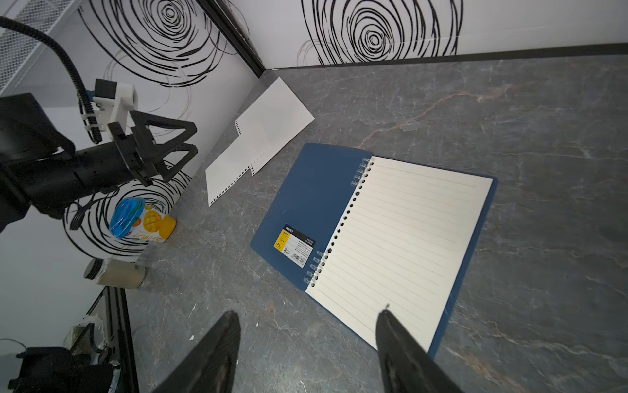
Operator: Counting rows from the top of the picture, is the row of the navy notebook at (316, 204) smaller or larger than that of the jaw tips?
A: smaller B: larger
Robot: A
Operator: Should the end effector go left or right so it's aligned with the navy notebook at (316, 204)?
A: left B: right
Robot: B
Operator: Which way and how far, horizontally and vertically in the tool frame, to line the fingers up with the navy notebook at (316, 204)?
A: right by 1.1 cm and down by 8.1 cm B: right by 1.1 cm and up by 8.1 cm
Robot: A
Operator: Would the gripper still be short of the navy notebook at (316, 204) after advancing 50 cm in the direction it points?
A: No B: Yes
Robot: A
